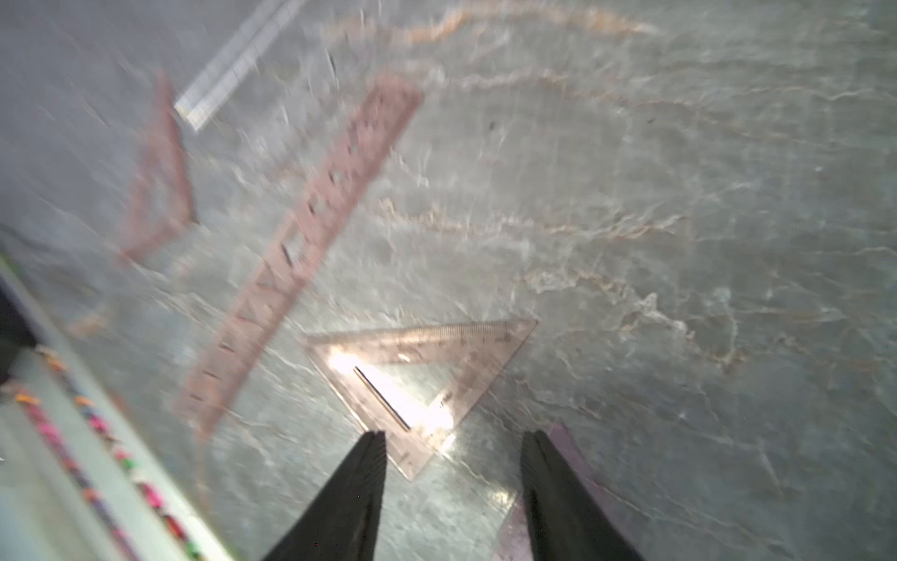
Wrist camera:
(1) in the cam frame, jaws up or down toward the brown ruler
A. down B. up
Solution: B
(2) How far do the fingertips need to slide left or right to match up with the brown triangle?
Solution: Left by 1.1 cm.
(3) Please say whether the brown ruler lies to the right of the robot's hand.
A. Yes B. No
Solution: B
(4) Determine the axial distance between the fingertips and the brown triangle.
A. 5.3 cm B. 2.8 cm
Solution: A
